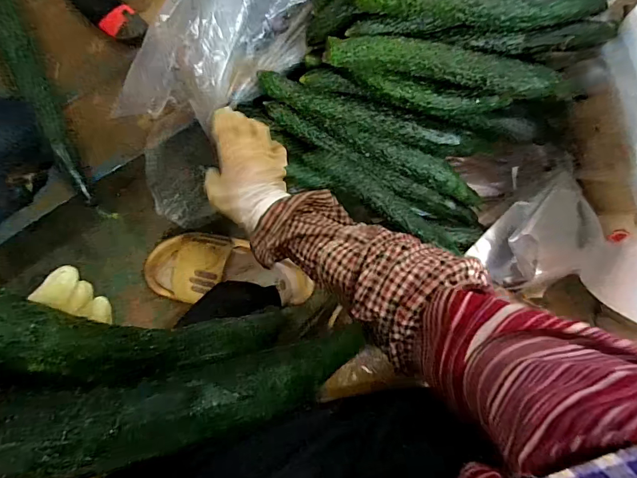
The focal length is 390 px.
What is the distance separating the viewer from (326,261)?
0.333 meters

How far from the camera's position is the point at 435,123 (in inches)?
18.79

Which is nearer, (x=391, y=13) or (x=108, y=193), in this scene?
(x=391, y=13)

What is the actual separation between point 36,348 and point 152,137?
0.296m

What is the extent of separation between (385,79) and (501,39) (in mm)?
148

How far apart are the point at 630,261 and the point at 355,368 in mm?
329

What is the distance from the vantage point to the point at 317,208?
393 millimetres

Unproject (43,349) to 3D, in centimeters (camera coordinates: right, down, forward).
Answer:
(-13.2, 5.3, 18.4)

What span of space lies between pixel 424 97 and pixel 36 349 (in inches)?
15.67

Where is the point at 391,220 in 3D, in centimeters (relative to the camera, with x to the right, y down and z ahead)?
(9.8, -2.8, 53.4)

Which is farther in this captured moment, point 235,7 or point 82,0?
point 82,0

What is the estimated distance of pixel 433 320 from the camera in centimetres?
27.8

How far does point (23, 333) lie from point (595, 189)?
64.0cm

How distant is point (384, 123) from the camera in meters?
0.454

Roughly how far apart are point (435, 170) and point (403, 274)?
0.867 feet

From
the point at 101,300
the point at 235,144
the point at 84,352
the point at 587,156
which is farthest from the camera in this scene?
the point at 587,156

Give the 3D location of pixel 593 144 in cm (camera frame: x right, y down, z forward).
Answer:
(36.5, -12.8, 53.1)

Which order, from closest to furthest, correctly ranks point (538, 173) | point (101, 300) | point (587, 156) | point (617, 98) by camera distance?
point (101, 300) → point (617, 98) → point (587, 156) → point (538, 173)

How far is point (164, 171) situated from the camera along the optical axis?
463mm

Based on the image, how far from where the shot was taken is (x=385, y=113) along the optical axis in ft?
1.498

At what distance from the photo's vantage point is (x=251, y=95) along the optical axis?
442 millimetres

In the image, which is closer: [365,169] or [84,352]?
[84,352]

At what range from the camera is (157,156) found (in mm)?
442
